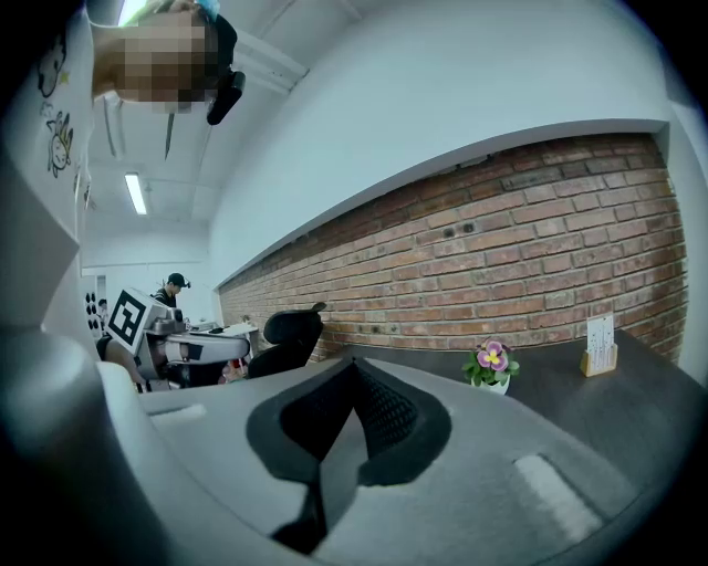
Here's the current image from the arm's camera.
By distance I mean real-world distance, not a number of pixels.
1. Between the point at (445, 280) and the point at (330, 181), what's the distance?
~637 millimeters
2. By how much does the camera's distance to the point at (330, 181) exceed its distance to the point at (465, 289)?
~169 millimeters
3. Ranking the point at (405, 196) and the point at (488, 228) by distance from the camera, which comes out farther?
the point at (405, 196)
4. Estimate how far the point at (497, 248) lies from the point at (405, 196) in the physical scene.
~393 millimeters
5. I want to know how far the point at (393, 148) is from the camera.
~501 millimeters
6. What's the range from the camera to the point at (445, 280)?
~567 millimeters
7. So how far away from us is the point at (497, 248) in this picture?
~452 millimeters
